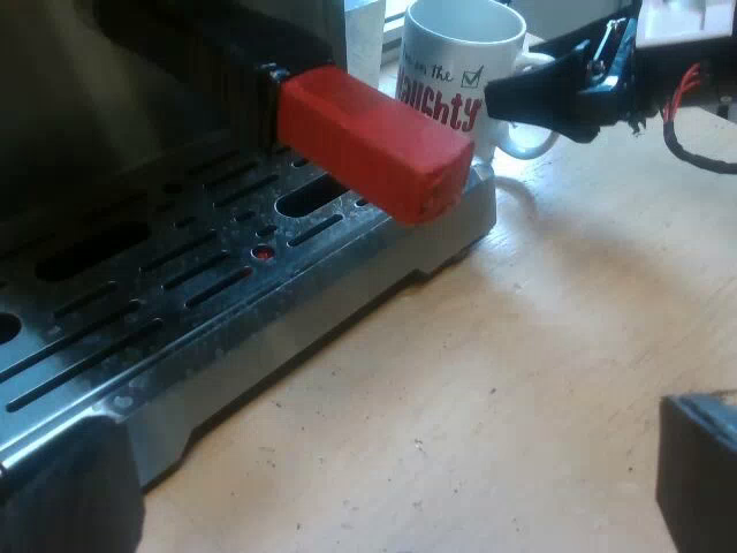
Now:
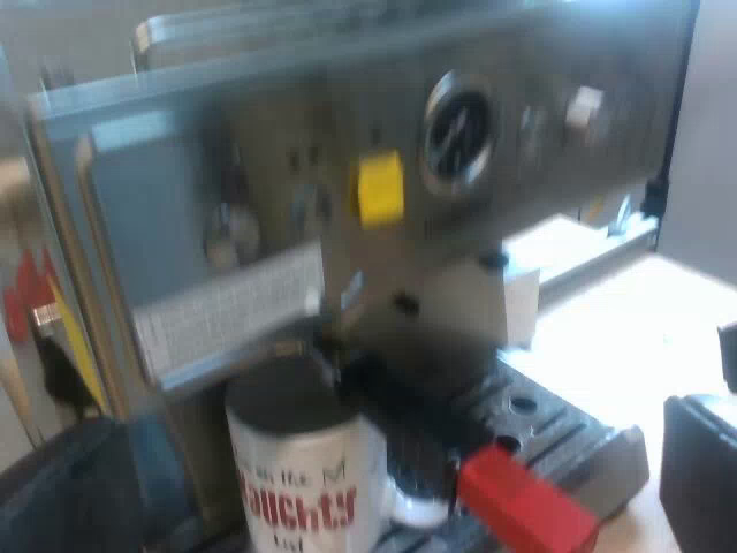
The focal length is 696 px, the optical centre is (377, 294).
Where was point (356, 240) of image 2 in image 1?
out of view
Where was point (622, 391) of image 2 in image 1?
hidden
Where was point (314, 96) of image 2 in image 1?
out of view
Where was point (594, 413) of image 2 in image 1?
hidden
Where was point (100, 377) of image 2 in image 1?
out of view
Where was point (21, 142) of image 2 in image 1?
out of view
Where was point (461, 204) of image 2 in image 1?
out of view
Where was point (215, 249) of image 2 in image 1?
out of view
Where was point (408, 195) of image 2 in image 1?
out of view
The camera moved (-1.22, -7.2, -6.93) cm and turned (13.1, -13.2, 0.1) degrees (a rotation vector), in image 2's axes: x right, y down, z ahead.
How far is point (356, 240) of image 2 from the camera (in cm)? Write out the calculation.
Match in image 1: out of view, so can't triangulate
Estimated depth ≈ 25.7 cm
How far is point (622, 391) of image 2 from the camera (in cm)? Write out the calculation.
Match in image 1: hidden, so can't triangulate
Estimated depth ≈ 57.4 cm
